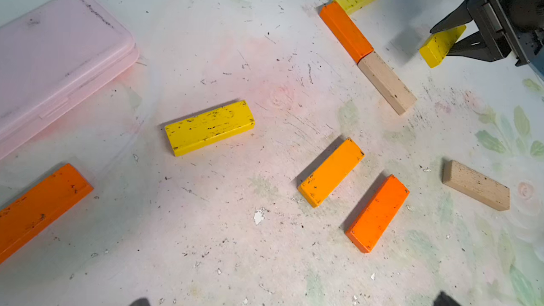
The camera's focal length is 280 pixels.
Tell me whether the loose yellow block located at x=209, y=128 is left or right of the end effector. left
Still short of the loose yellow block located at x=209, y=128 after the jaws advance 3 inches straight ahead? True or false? true
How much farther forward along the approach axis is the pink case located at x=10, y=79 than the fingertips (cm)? roughly 18.3 centimetres
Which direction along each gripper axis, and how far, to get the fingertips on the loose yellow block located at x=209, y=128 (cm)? 8.6 centimetres to the left, 3.7 centimetres down, 20.7 centimetres forward
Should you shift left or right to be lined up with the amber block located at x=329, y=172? right
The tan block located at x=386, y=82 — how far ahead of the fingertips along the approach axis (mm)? roughly 303 millimetres
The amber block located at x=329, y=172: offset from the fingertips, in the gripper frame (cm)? 4.2 centimetres to the right, 8.5 centimetres down, 20.2 centimetres forward
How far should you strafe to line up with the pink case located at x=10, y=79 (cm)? 24.7 centimetres to the left
